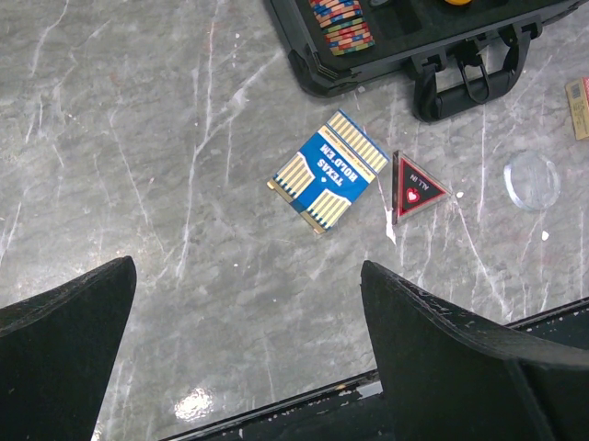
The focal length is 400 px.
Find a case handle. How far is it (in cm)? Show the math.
Position in the image: (437, 106)
Edges: (466, 40), (489, 100)
Span in the image = sqrt((489 - 466)^2 + (100 - 40)^2) = 64 px
Actual span ≈ 6.5 cm
Depth = focal length * actual span / span in the image = 400 * 6.5 / 64 = 40.6 cm
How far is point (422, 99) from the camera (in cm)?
37.0
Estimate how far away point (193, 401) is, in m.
0.313
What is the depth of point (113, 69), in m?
0.335
